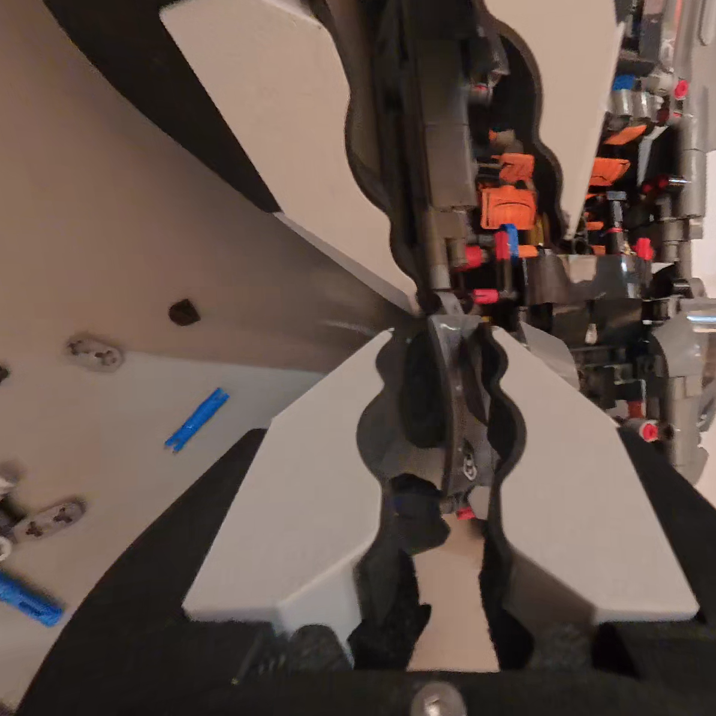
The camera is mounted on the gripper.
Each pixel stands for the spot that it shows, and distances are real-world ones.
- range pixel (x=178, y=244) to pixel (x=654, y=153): 6.9 inches
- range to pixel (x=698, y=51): 9.0 inches
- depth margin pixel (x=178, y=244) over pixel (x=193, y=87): 3.2 inches
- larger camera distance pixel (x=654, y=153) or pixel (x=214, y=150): pixel (x=654, y=153)
